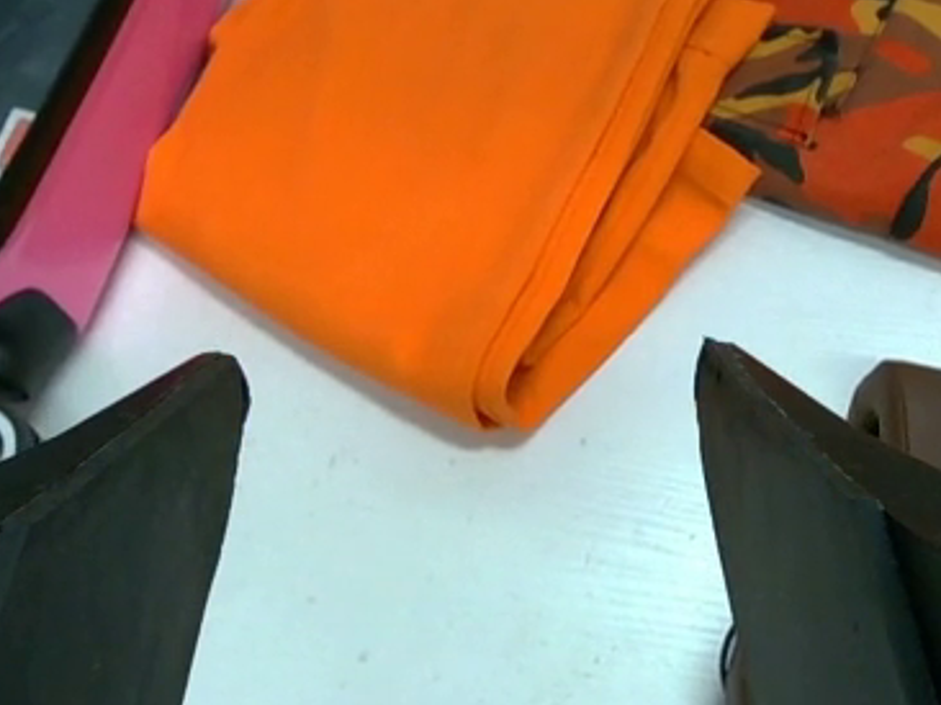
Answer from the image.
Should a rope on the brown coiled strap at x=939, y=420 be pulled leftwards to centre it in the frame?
yes

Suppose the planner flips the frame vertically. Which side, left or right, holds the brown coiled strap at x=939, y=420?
right

